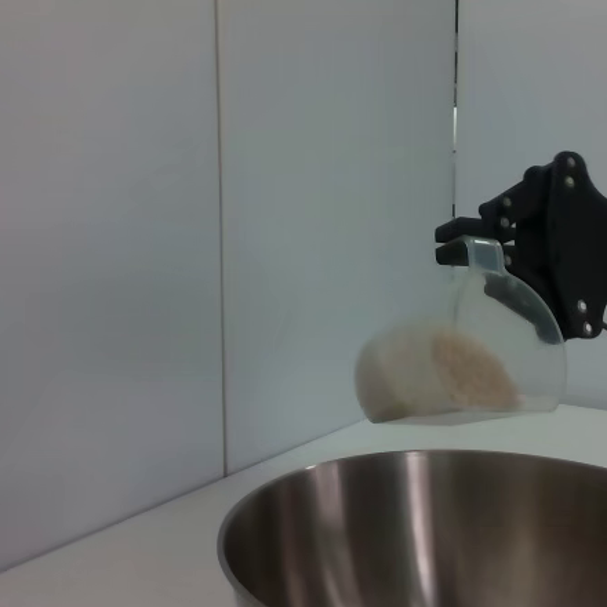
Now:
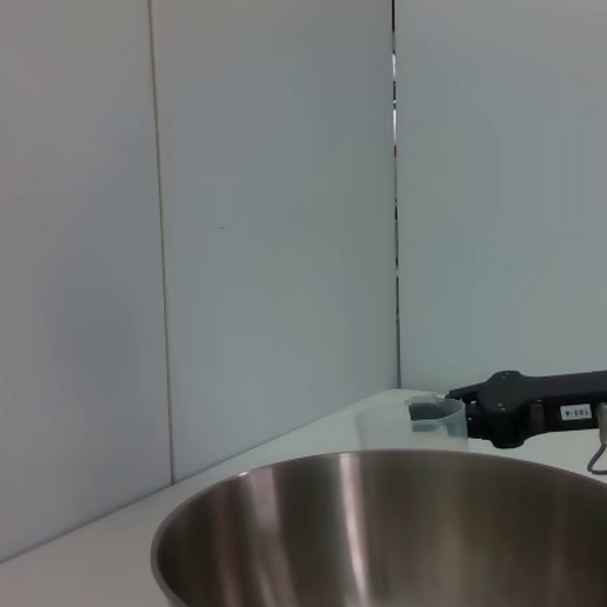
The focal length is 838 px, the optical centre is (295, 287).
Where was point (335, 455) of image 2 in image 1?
[402, 454]
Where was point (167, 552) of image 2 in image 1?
[233, 543]
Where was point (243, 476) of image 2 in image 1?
[309, 470]
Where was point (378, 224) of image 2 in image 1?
[436, 222]
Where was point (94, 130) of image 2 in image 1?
[162, 117]
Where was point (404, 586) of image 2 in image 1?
[471, 591]
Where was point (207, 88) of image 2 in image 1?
[273, 79]
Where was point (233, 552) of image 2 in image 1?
[299, 546]
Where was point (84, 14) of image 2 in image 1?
[156, 0]
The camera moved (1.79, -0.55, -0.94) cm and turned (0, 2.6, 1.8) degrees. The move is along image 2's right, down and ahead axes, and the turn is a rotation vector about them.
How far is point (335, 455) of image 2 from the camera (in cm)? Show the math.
Same point in image 1: (402, 454)
Lens distortion: small
Corrected for the turn = (402, 454) rotated by (0, -2.6, -1.8) degrees = (369, 450)
Shift in x = 369 - 335 = 34 px
Pixels from centre = 369 - 295 = 74 px
Depth = (focal length · move right - pixels from centre · move ahead) / shift = (838 · 1.79 - 74 · (-0.94)) / 34 = (1500.02 - (-69.56)) / 34 = 1569.58 / 34 = 46.2 cm
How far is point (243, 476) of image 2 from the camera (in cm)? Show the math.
Same point in image 1: (309, 470)
Lens distortion: small
Corrected for the turn = (309, 470) rotated by (0, -2.6, -1.8) degrees = (277, 470)
Shift in x = 277 - 243 = 34 px
Pixels from centre = 277 - 295 = -18 px
Depth = (focal length · move right - pixels from centre · move ahead) / shift = (838 · 1.79 - (-18) · (-0.94)) / 34 = (1500.02 - 16.92) / 34 = 1483.1 / 34 = 43.6 cm
